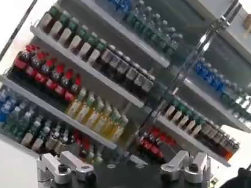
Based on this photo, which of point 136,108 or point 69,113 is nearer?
point 69,113

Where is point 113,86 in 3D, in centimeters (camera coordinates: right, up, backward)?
(-8.4, 5.0, -134.6)

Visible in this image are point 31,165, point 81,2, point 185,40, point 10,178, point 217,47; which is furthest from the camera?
point 217,47

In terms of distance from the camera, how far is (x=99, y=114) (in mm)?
1365

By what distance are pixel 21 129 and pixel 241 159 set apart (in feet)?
8.220

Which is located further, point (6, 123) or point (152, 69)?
point (152, 69)

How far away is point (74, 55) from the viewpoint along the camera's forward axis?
124.5 cm

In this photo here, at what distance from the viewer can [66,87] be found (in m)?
1.279

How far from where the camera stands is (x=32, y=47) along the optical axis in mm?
1278

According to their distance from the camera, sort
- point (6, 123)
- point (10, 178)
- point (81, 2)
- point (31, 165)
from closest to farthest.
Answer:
point (10, 178)
point (31, 165)
point (6, 123)
point (81, 2)

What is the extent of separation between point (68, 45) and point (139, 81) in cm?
54.7

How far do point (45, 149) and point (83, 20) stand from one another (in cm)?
97.3

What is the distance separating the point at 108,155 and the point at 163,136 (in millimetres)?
466

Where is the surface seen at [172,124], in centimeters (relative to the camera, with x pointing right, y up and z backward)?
(34.8, -22.9, -151.8)

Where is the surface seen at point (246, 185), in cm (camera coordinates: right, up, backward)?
(83.0, -63.0, -140.6)

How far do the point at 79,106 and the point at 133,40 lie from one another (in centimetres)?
58.3

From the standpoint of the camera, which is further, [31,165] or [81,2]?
[81,2]

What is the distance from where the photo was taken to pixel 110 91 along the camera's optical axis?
168.2 centimetres

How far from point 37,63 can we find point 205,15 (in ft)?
3.688

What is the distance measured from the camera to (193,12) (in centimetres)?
135.7

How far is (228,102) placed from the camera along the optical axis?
170.0 centimetres

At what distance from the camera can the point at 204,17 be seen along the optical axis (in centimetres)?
135.7

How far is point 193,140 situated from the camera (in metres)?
1.592
